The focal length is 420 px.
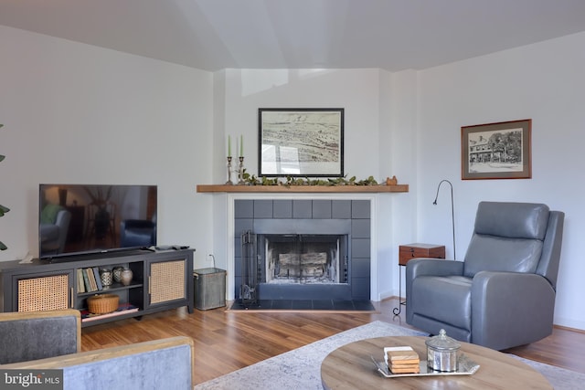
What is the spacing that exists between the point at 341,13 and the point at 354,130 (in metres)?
1.59

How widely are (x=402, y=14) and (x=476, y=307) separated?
2.18 metres

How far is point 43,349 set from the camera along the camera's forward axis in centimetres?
173

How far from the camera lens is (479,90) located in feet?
13.9

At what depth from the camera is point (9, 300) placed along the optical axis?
9.71 ft

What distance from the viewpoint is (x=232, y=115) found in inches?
179

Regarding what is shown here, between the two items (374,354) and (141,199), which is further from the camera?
(141,199)

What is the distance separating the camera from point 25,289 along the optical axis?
3.04m

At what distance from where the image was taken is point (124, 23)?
3.34 m

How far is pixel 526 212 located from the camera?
10.6ft

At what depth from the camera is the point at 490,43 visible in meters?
3.82

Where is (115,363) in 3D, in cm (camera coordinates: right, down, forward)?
(-53, 51, 126)

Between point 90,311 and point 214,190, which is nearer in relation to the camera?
point 90,311

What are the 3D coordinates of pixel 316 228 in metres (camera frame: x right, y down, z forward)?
(0.25, 0.36, 4.41)

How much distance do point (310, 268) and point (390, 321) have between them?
1.15 meters

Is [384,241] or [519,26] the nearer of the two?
[519,26]

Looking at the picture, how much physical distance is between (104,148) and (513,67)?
3.94 metres

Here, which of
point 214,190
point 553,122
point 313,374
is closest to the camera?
point 313,374

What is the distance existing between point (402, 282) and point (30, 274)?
11.6 ft

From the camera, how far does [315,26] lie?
3.38 meters

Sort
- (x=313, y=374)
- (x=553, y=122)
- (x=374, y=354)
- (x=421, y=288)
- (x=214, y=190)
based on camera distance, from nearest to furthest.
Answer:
(x=374, y=354), (x=313, y=374), (x=421, y=288), (x=553, y=122), (x=214, y=190)

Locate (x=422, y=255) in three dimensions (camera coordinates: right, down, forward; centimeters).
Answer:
(122, 57, 394)

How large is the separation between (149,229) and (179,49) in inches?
68.1
